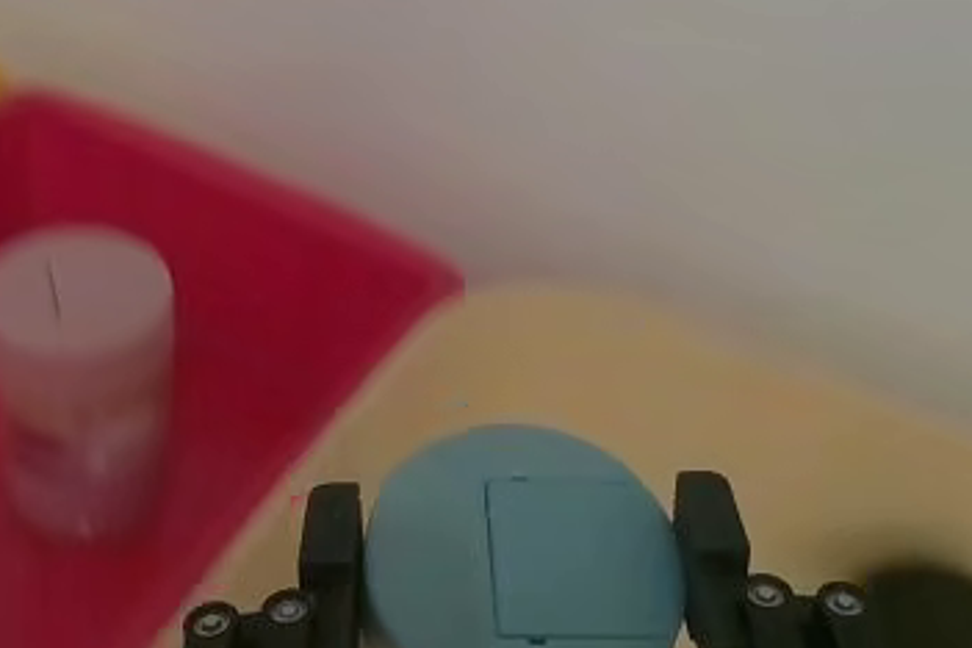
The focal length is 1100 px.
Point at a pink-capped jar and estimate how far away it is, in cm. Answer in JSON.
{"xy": [70, 300], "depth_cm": 28.3}
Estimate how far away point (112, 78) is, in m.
0.463
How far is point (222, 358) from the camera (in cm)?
38.9
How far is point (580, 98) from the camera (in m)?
0.381
